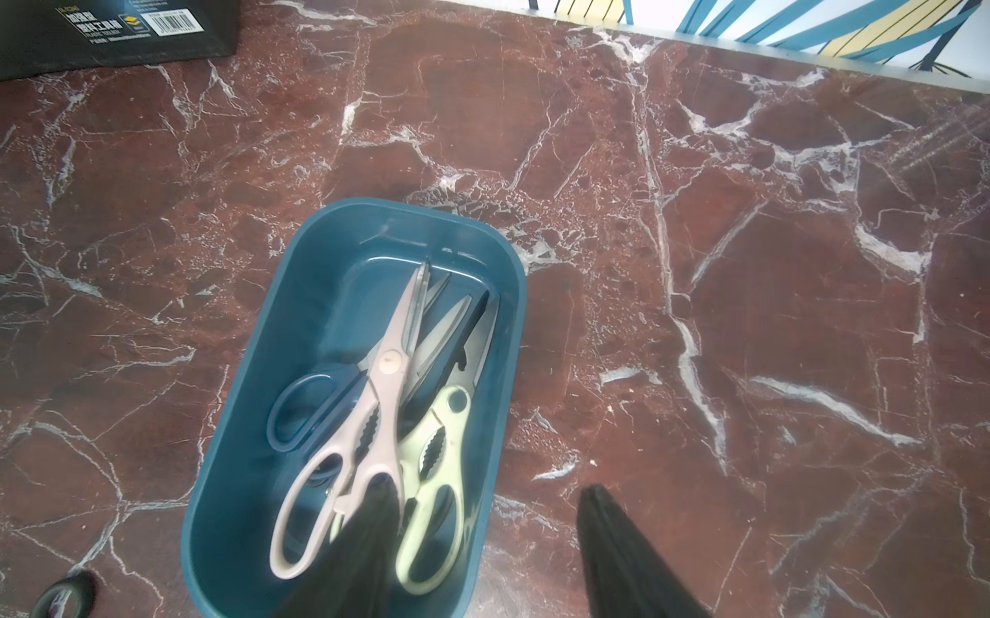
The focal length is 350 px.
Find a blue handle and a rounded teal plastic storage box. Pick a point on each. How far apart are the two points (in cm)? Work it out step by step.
Blue handle: at (342, 376), depth ≈ 25.3 cm
Rounded teal plastic storage box: at (356, 250), depth ≈ 28.4 cm
Gap across the image ≈ 9.0 cm
Depth gap = 28.4 - 25.3 = 3.1 cm
Straight-line distance = sqrt(gap across the image^2 + depth gap^2) = sqrt(9.0^2 + 3.1^2) = 9.5 cm
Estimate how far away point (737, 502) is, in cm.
25.8
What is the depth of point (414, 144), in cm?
33.5
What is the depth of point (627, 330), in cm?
29.0
